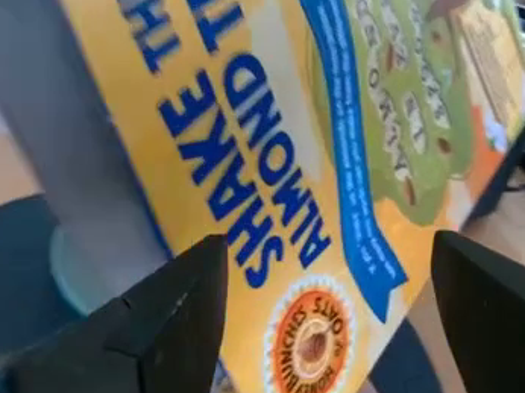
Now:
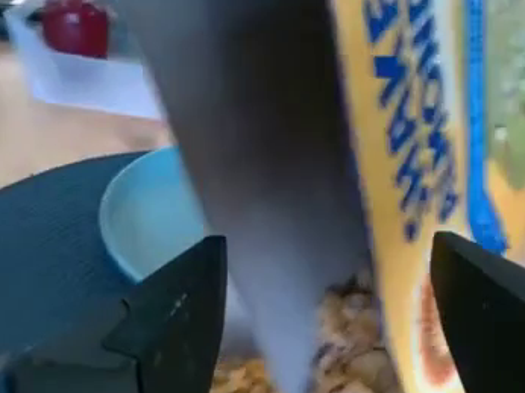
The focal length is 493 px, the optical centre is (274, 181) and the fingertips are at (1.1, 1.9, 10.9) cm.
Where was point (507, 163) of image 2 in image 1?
[410, 199]
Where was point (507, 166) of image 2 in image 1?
[410, 202]
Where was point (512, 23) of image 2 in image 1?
[418, 66]
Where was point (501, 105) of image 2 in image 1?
[402, 146]
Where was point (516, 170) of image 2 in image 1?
[424, 205]
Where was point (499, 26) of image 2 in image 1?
[395, 74]
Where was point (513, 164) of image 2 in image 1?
[420, 200]
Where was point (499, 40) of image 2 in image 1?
[400, 85]
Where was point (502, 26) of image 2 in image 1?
[401, 72]
